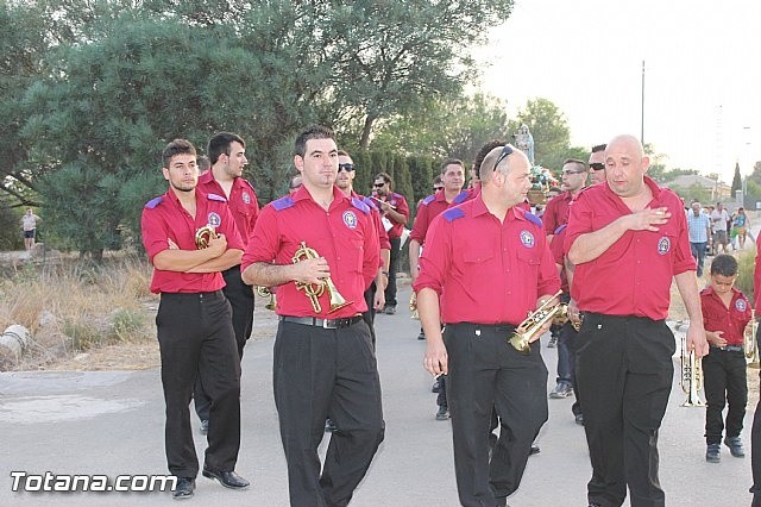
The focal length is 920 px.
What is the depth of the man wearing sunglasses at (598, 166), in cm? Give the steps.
Endpoints: (598, 144), (596, 184)
Physical size ~ 31.8 cm
Apparent size = sqrt((598 - 596)**2 + (184 - 144)**2) = 40 px
Distance from the camera = focal length * physical size / apparent size = 920 * 31.8 / 40 = 731.4 cm
